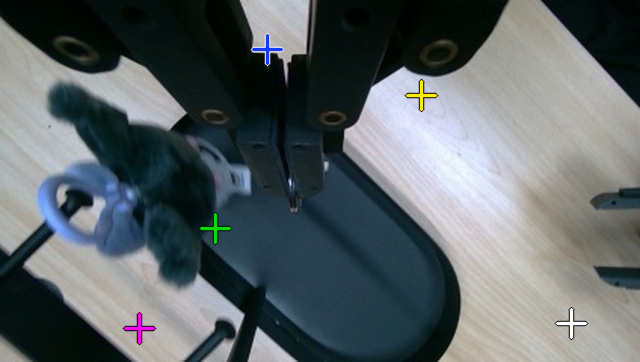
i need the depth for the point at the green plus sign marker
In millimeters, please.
Roughly 292 mm.
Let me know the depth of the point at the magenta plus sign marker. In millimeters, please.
Close to 297 mm.
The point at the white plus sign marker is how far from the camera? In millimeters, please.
About 321 mm.
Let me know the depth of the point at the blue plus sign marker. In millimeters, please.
287 mm or so.
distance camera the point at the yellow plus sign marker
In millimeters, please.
About 298 mm from the camera.
